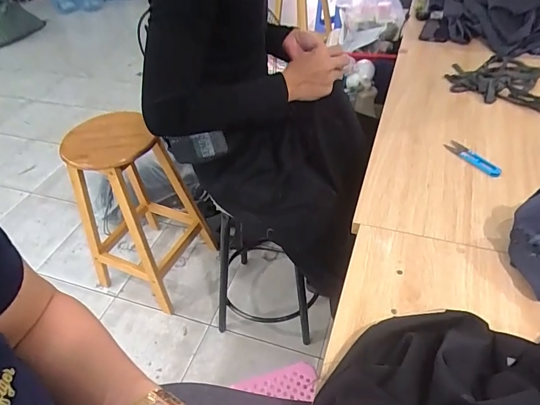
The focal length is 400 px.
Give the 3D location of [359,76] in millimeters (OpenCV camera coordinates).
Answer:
(303, -428, 1350)

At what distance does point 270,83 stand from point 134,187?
81.4cm

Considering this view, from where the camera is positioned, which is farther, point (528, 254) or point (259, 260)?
point (259, 260)

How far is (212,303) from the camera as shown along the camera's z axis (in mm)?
1438

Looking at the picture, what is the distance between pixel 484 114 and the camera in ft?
2.74

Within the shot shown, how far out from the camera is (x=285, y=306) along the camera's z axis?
1430mm

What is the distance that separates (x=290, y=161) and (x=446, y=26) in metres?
0.64

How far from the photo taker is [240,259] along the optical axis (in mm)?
1548

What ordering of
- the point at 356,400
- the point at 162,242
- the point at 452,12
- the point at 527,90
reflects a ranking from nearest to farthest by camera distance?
the point at 356,400 < the point at 527,90 < the point at 452,12 < the point at 162,242

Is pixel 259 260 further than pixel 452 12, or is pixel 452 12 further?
pixel 259 260

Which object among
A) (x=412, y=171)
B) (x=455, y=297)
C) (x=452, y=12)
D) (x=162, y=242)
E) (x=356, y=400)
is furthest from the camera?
(x=162, y=242)

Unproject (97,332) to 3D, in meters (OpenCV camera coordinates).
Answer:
(-0.152, 0.115, 0.350)

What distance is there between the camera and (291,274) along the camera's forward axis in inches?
59.66

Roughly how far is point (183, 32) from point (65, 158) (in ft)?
2.07

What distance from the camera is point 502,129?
78.3 centimetres

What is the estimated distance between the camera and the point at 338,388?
1.370 feet

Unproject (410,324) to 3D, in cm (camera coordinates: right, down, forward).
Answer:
(16.8, 14.6, 47.6)

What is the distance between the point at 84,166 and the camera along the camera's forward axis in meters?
1.06

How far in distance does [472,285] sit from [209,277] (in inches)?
43.11

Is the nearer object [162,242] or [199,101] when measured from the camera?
[199,101]

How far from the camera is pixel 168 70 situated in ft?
2.22

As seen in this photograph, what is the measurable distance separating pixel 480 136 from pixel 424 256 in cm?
33.1

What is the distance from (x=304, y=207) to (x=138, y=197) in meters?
0.87
